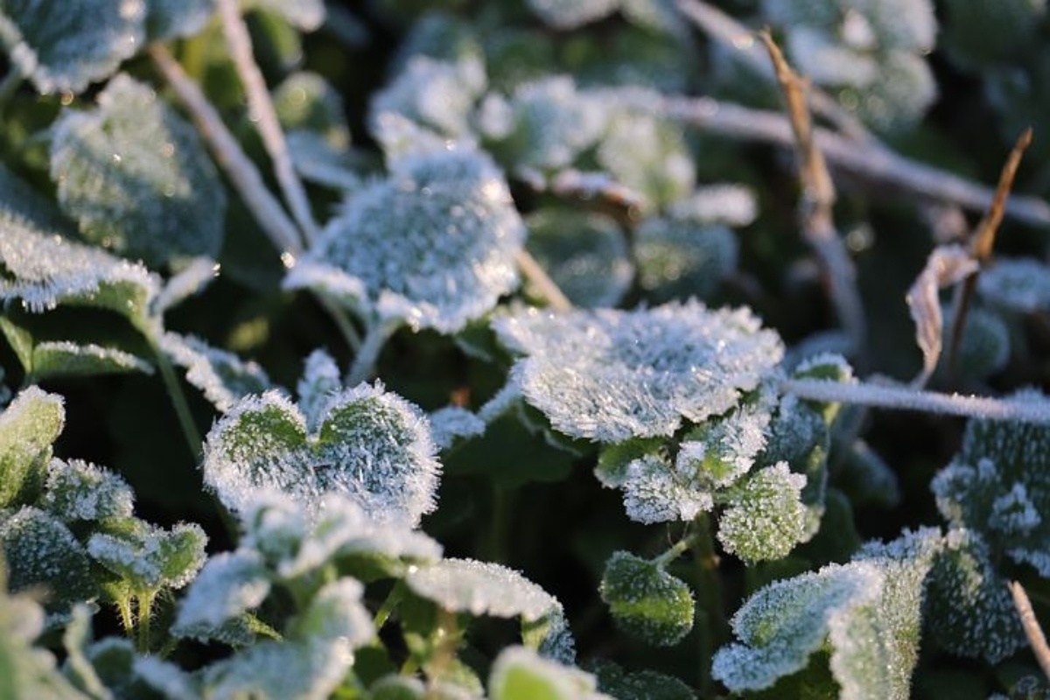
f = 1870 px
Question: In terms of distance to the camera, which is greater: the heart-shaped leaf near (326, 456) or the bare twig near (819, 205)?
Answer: The bare twig.

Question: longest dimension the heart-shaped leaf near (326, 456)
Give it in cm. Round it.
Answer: 2 cm.

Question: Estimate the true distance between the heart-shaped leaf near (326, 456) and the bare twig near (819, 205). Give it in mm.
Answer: 64 mm.

